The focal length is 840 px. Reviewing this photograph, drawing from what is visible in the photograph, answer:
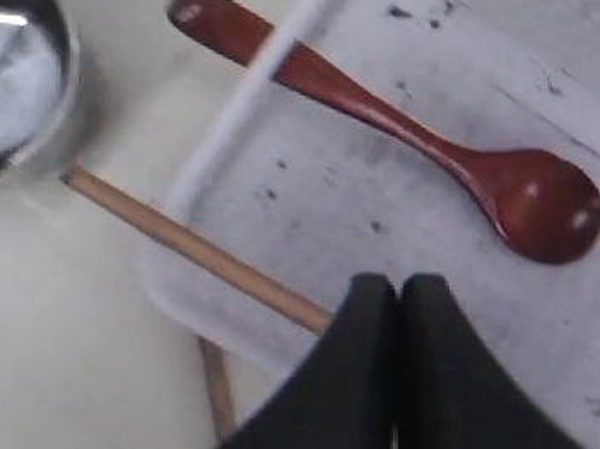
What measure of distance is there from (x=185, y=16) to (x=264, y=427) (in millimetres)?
173

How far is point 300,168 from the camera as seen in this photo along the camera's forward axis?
11.78 inches

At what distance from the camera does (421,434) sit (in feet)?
0.274

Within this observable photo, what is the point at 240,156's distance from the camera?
0.970ft

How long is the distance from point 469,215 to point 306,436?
0.241m

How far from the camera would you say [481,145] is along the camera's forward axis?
0.309m

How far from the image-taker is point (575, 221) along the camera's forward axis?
0.969ft

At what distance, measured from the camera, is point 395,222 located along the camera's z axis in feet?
1.002

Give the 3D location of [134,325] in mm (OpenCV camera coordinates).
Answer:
(-55, 33, 295)

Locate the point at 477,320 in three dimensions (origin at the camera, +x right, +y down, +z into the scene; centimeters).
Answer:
(6.6, 3.5, 31.3)

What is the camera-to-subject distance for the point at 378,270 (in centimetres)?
30.6

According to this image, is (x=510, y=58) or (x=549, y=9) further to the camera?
(x=510, y=58)

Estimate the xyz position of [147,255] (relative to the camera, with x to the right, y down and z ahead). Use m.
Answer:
(-0.038, 0.007, 0.217)

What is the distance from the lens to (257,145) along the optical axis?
297 mm

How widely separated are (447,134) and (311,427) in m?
0.240

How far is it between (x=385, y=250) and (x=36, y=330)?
11.9cm

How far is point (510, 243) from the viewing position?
29.8cm

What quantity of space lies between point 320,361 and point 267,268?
20.8 centimetres

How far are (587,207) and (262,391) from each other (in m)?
0.131
